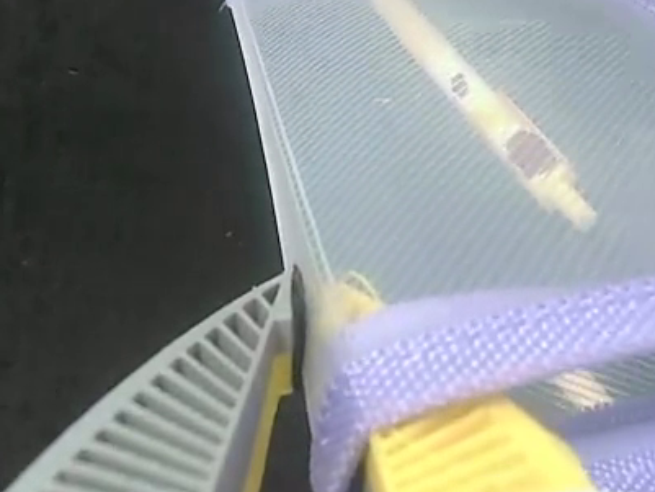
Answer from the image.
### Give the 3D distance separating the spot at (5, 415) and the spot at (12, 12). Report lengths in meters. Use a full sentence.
The segment joining the spot at (5, 415) and the spot at (12, 12) has a length of 0.153 m.

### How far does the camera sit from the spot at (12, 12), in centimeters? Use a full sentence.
From the lens, the spot at (12, 12) is about 29.9 cm away.

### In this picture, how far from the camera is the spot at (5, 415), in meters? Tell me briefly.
The spot at (5, 415) sits 0.276 m from the camera.

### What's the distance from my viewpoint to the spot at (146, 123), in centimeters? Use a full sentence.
In this image, the depth of the spot at (146, 123) is roughly 29.8 cm.

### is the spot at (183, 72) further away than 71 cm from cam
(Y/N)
N.

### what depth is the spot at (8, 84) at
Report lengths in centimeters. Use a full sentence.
The spot at (8, 84) has a depth from the camera of 29.4 cm.

